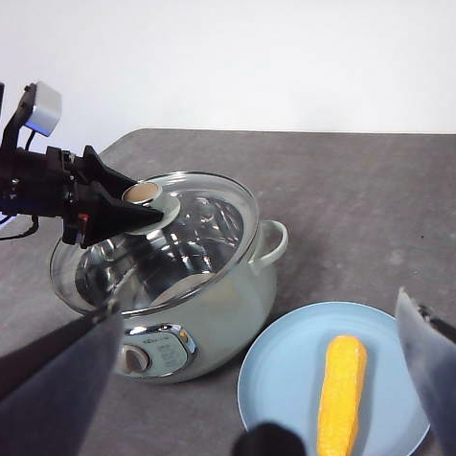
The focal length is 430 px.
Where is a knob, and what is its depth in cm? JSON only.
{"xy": [134, 358], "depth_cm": 42.3}
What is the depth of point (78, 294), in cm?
46.2
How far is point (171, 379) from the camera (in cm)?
46.3
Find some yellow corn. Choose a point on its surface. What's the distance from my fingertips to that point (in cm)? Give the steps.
Where the fingertips would meet: pixel (262, 311), depth: about 13.4 cm
Yellow corn: pixel (347, 354), depth: about 43.3 cm
Forward = object depth - fingertip depth = 43.3 - 13.4 = 29.9 cm
Right of the fingertips: about 8.5 cm
Down from the fingertips: about 10.1 cm
Straight-line distance = sqrt(forward^2 + right^2 + down^2) = sqrt(29.9^2 + 8.5^2 + 10.1^2) = 32.7 cm
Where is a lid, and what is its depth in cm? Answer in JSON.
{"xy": [147, 268], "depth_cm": 57.3}
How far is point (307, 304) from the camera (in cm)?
54.7
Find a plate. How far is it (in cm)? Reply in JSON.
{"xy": [284, 366], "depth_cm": 47.9}
